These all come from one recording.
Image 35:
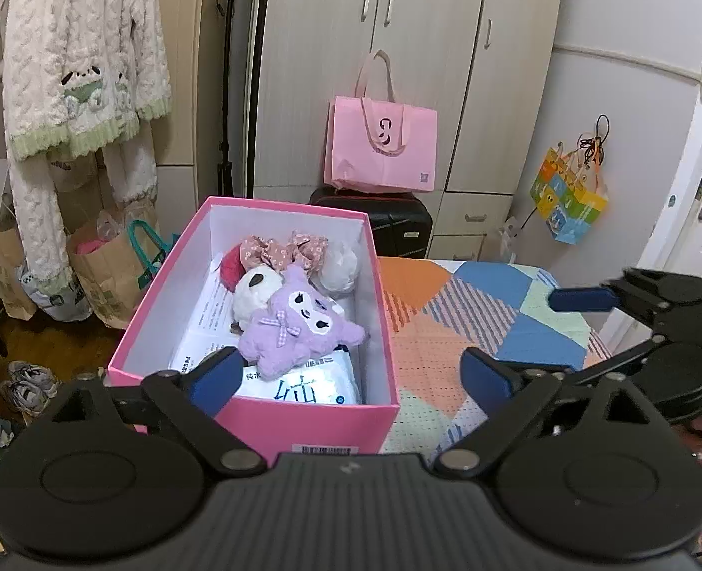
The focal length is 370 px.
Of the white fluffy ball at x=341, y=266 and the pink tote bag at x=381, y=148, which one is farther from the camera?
the pink tote bag
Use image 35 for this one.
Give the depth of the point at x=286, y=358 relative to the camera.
12.2 inches
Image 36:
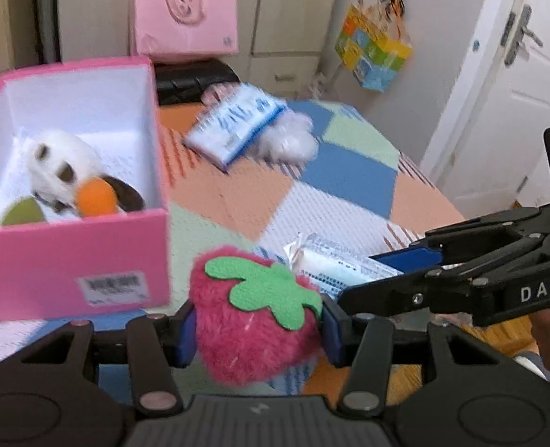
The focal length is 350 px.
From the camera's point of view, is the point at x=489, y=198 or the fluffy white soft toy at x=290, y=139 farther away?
the point at x=489, y=198
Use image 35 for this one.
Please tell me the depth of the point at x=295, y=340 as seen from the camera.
12.7 inches
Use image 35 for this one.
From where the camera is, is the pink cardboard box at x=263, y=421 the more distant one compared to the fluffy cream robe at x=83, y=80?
no
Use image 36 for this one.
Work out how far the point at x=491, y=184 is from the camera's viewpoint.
52.0 inches
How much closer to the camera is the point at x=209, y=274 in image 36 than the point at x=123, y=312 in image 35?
32.0 inches
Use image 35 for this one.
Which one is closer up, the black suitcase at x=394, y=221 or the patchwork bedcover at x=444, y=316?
the patchwork bedcover
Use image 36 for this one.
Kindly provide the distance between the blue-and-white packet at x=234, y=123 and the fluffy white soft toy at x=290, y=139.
2.9 inches
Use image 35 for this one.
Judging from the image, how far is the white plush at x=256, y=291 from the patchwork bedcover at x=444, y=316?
10.0 inches
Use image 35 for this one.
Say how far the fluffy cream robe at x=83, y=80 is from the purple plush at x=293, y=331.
28.2 inches
